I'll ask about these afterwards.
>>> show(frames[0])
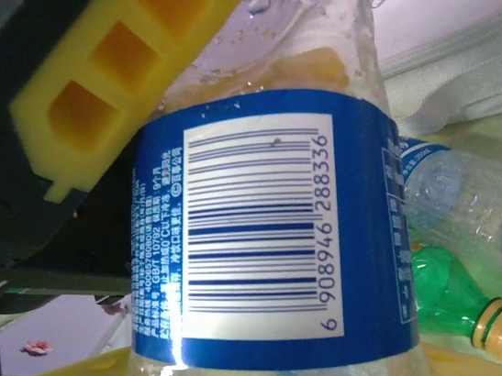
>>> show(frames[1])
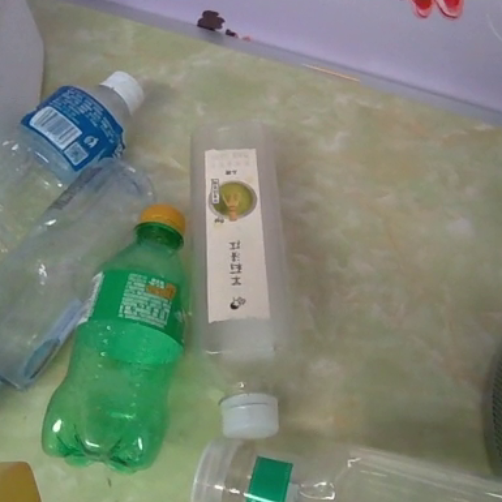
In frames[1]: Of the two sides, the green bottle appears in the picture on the left.
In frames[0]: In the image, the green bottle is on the right.
